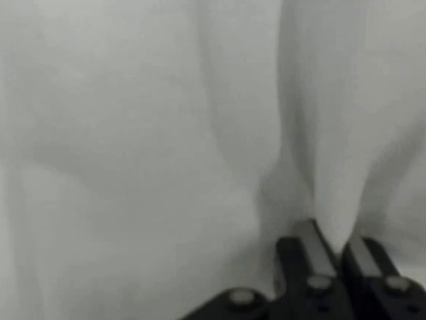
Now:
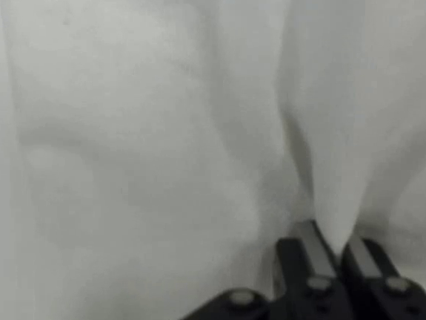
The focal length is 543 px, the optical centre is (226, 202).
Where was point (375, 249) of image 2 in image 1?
on the gripper
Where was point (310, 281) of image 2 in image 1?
on the gripper
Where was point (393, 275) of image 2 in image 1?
on the gripper
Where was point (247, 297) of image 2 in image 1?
on the gripper
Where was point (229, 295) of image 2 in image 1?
on the gripper
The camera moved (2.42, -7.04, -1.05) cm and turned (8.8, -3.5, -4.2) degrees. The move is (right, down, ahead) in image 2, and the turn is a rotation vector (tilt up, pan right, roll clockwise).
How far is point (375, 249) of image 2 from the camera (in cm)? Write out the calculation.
Same point in image 1: it moves with the camera, so can't triangulate
Estimated depth ≈ 15.4 cm
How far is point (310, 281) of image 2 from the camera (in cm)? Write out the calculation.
Same point in image 1: it moves with the camera, so can't triangulate
Estimated depth ≈ 13.2 cm
